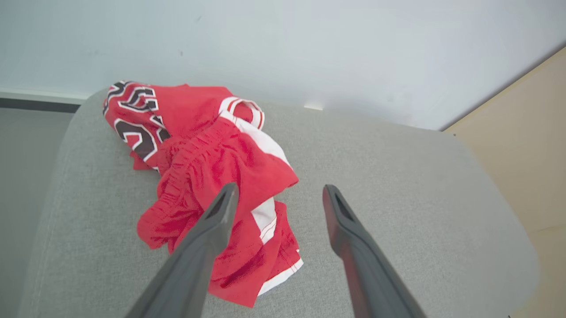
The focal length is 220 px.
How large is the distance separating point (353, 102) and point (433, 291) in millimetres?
542

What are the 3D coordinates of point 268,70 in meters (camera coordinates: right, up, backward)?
(-0.033, 0.272, -0.559)

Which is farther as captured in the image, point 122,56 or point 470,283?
point 122,56

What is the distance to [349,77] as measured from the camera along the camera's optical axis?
1.957ft

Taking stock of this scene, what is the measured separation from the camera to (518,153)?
2.191 feet

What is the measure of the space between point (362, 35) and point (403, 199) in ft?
1.30

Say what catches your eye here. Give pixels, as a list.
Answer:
- seat (375,176)
- clothing (207,176)

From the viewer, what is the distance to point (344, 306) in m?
0.25

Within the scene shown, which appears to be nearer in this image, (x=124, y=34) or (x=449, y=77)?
(x=124, y=34)

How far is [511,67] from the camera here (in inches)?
22.81

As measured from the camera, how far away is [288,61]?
543 mm

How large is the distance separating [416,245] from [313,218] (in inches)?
6.61

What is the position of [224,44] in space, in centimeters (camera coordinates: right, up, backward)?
(-12.8, 29.9, -49.0)

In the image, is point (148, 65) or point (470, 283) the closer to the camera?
point (470, 283)

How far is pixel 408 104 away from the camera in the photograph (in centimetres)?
68.6

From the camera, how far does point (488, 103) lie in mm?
694

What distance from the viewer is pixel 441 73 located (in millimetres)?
596

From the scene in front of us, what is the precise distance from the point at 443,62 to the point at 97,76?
2.912 feet
